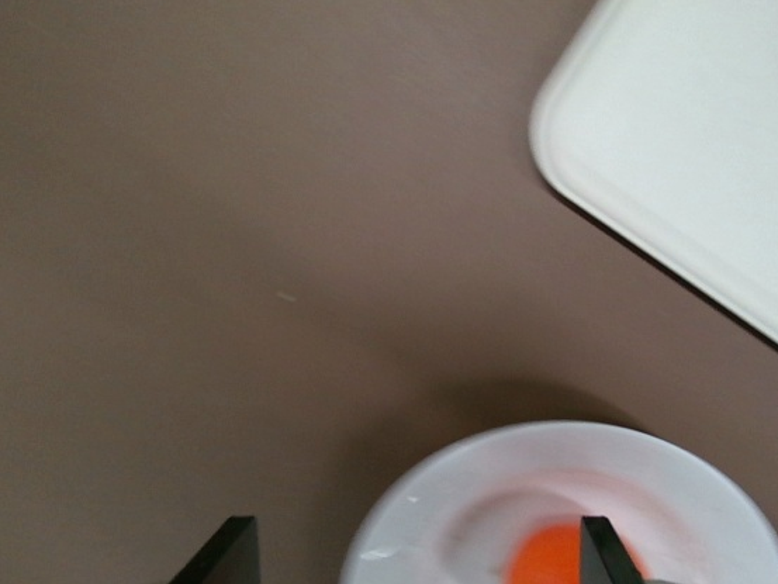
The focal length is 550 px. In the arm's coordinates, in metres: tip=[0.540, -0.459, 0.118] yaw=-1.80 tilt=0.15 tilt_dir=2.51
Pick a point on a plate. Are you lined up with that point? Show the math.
Plate: at (432, 548)
Where the gripper would land: (449, 383)
Gap right in the picture ≈ -0.010 m
Gap up in the picture ≈ -0.089 m
Picture right, in the arm's axes = (cos(yaw), sin(yaw)) = (cos(-1.80), sin(-1.80)) = (-0.227, -0.974)
Picture up, in the arm's axes = (-sin(yaw), cos(yaw)) = (0.974, -0.227)
Move = gap right × picture right + gap up × picture up = -0.010 × (-0.227, -0.974) + (-0.089) × (0.974, -0.227) = (-0.084, 0.030) m
New position = tip + move = (0.540, -0.459) + (-0.084, 0.030) = (0.456, -0.429) m
Distance to move = √((-0.084)² + 0.030²) = 0.089 m
Lined up (within 0.02 m)? 0.089 ≥ 0.02, so no
